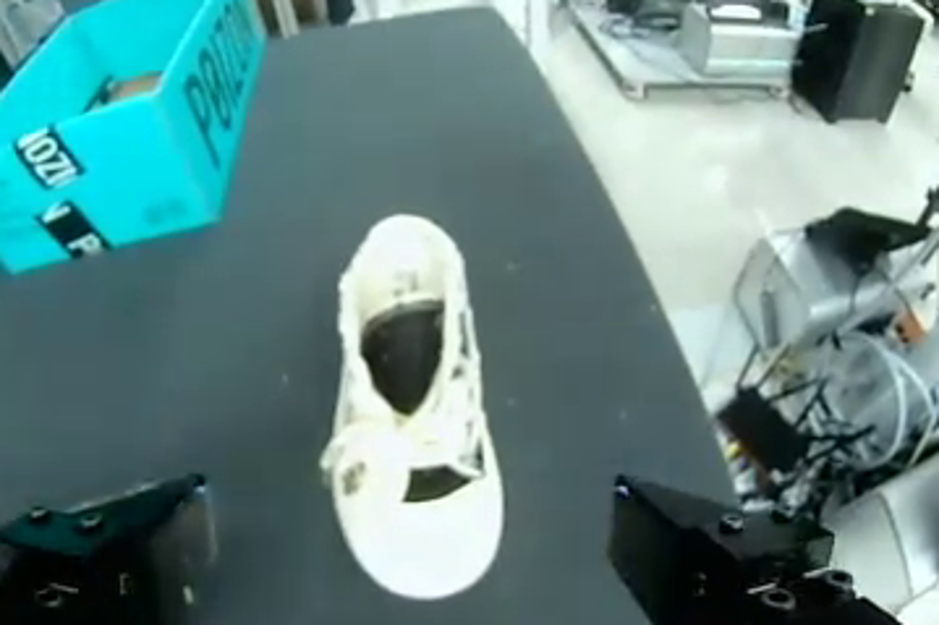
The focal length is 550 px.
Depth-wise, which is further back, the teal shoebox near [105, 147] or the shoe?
the teal shoebox
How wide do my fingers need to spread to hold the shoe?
around 8.3 centimetres
